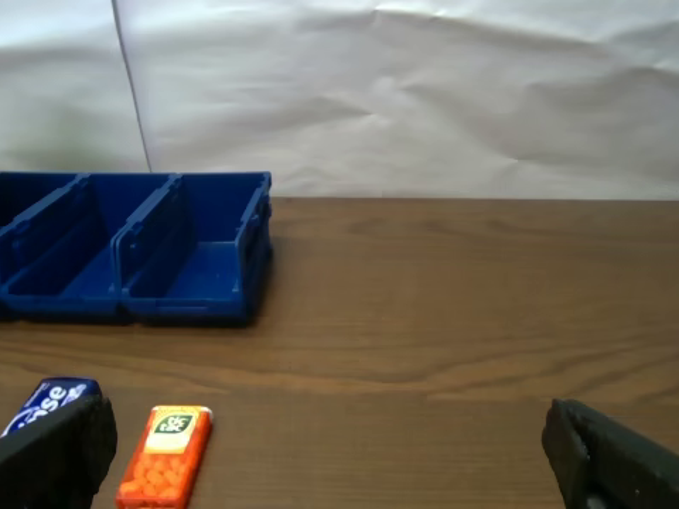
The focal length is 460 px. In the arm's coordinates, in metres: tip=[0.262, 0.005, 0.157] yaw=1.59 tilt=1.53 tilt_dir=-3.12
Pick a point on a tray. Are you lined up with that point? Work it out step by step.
Tray: pixel (82, 242)
Spot straight below the gripper: below the image
Gap right in the image ≈ -0.259 m
Gap up in the image ≈ 0.329 m
Image right, in the arm's axes = (cos(yaw), sin(yaw)) = (cos(1.59), sin(1.59)) = (-0.019, 1.000)
Image up, in the arm's axes = (-sin(yaw), cos(yaw)) = (-1.000, -0.019)
Move = gap right × image right + gap up × image up = -0.259 × (-0.019, 1.000) + 0.329 × (-1.000, -0.019) = (-0.324, -0.265) m
New position = tip + move = (0.262, 0.005) + (-0.324, -0.265) = (-0.062, -0.260) m
Distance to move = √((-0.324)² + (-0.265)²) = 0.419 m
Lined up (within 0.02 m)? 0.419 ≥ 0.02, so no
